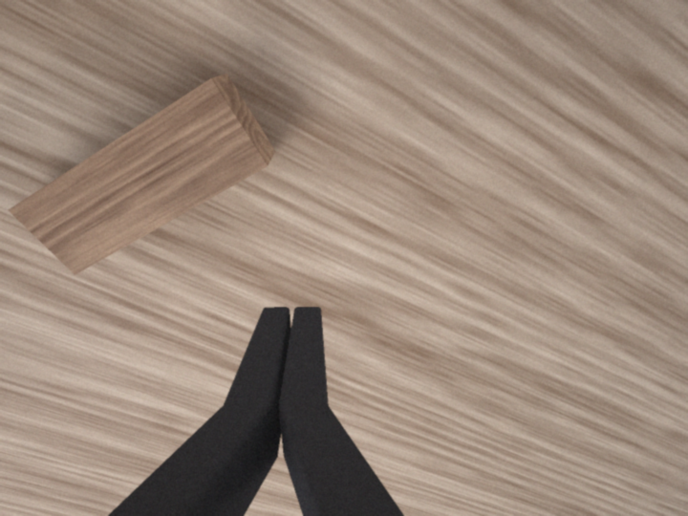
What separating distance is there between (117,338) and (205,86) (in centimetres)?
11.9

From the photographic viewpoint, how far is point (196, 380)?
0.601 feet

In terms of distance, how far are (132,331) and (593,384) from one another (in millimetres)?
211

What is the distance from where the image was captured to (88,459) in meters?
0.21

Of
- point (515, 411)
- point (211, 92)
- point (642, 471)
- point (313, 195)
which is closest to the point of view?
point (211, 92)

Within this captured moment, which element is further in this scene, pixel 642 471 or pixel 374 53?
pixel 642 471

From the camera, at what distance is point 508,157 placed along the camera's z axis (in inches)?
5.30

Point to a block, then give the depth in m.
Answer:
(148, 176), 0.118 m

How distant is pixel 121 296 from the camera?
0.16 m

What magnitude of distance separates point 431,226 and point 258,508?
200 millimetres

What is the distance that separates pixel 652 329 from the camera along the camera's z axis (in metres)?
0.17

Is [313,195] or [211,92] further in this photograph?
[313,195]

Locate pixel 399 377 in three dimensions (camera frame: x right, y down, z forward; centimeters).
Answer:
(2.6, 5.6, 18.4)

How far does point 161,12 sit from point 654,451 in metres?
0.30

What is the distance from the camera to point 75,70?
12.0 cm

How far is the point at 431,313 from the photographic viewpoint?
0.17m

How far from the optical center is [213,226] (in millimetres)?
145

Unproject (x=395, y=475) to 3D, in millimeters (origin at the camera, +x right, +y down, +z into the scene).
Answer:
(28, 121, 221)
